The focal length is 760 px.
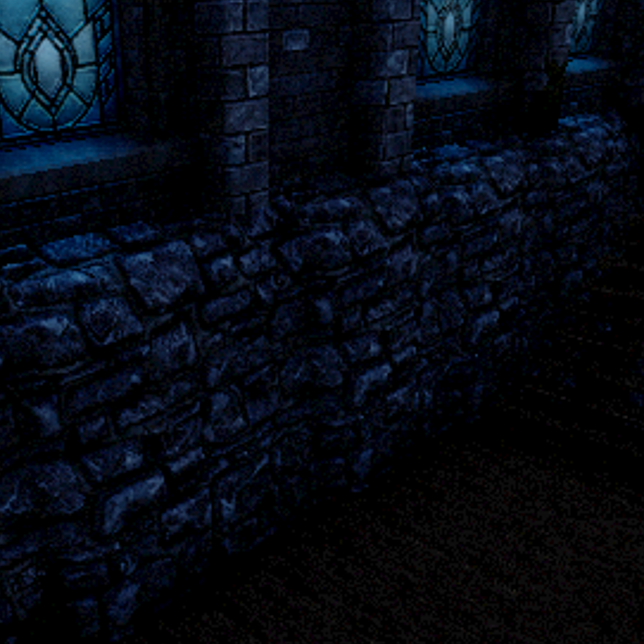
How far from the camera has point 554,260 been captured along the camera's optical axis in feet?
34.1

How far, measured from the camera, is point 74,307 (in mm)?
5127

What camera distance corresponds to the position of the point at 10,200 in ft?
16.0

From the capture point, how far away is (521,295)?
996cm

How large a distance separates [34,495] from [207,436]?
1.57 meters

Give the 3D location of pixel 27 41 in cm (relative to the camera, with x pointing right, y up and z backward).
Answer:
(-201, 192, -496)

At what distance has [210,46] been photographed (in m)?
5.88

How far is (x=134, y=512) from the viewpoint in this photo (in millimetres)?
5601

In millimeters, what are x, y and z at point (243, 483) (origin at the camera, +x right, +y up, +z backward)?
(-711, -1416, -6589)

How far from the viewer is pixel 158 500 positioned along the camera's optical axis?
5798mm

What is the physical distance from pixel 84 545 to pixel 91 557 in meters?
0.11

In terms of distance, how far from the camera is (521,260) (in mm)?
9794

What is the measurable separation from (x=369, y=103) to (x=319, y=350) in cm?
238

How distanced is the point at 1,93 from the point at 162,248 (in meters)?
1.62

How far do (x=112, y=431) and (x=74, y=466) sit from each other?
0.38 meters

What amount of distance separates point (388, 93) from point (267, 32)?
1.73 metres

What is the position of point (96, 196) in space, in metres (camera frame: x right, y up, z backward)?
(-1.73, 0.96, -5.61)

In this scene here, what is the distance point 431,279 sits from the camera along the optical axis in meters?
8.34
